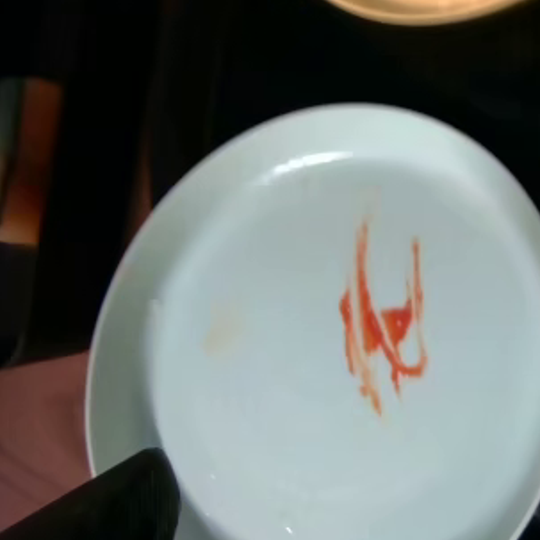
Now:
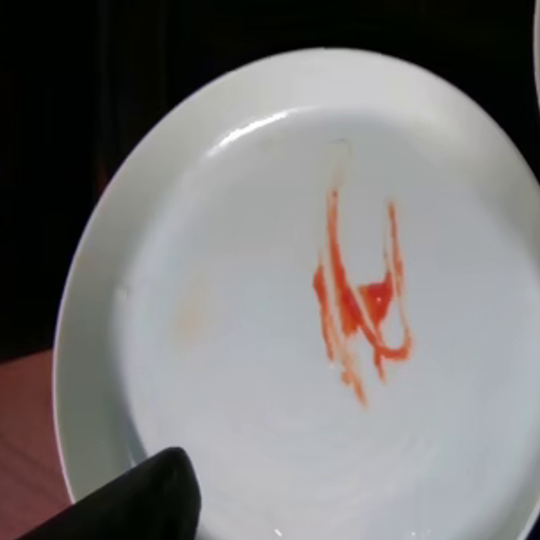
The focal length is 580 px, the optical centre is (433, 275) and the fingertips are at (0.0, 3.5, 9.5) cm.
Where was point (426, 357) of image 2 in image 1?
[438, 375]
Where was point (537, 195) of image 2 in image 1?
out of view
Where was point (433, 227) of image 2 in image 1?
[453, 263]
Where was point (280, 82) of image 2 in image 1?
[322, 130]
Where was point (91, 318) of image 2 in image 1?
[128, 325]
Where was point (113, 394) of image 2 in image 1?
[139, 396]
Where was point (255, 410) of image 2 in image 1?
[275, 417]
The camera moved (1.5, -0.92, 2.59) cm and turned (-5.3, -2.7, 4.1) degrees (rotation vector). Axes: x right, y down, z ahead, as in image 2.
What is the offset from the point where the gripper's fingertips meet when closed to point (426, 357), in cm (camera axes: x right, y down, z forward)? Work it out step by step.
Same point in image 1: (438, 375)
Lens distortion: small
With the camera's turn undone = (438, 375) rotated by (5.3, 2.7, -4.1) degrees = (470, 319)
Disparity in x = 470 - 426 = 44 px
Pixels from centre = 470 - 433 = 37 px
Depth = (focal length * move right - pixels from centre * move ahead) / disparity = (580 * 1.5 - 37 * 2.59) / 44 = (870 - 95.83) / 44 = 774.17 / 44 = 17.6 cm
Right of the camera = (x - centre x) * depth / focal length = (426 - 433) * 17.6 / 580 = -0.2 cm
Down from the camera = (y - centre y) * depth / focal length = (357 - 275) * 17.6 / 580 = 2.5 cm
From the fingertips = (right, down, depth) - fingertips = (-0.2, 2.5, 17.6) - (0.0, 3.5, 9.5) = (-0.2, -1.0, 8.1) cm
Between the fingers? no
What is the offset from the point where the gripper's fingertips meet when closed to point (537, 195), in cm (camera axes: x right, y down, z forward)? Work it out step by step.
Same point in image 1: out of view, so can't triangulate
Depth: about 14.9 cm
Right of the camera = (x - centre x) * depth / focal length = (537 - 433) * 14.9 / 580 = 2.7 cm
Down from the camera = (y - centre y) * depth / focal length = (195 - 275) * 14.9 / 580 = -2.1 cm
From the fingertips = (right, down, depth) - fingertips = (2.7, -2.1, 14.9) - (0.0, 3.5, 9.5) = (2.7, -5.6, 5.4) cm
Between the fingers? no
